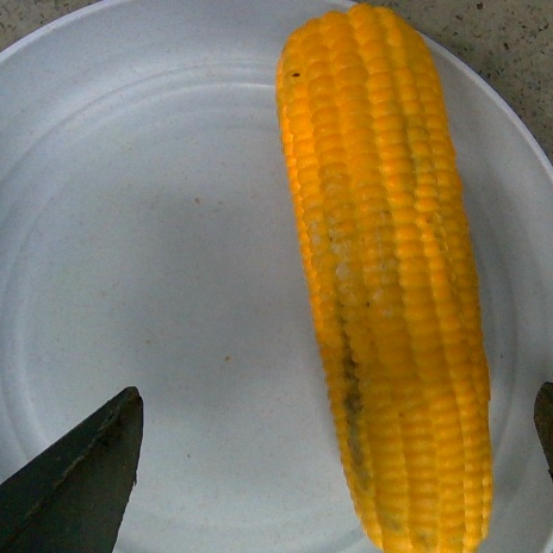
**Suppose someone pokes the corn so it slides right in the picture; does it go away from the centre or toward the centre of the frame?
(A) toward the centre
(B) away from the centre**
(B) away from the centre

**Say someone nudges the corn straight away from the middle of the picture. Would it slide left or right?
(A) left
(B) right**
(B) right

